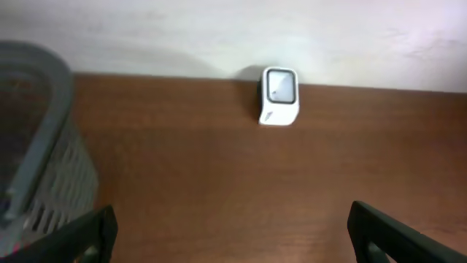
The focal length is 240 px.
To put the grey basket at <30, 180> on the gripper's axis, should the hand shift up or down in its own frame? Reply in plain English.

Go down.

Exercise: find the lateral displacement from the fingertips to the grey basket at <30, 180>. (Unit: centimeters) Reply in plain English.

It comes to 16 cm to the left.

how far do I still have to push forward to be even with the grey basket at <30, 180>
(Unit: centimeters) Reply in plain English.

I'd say 8 cm.

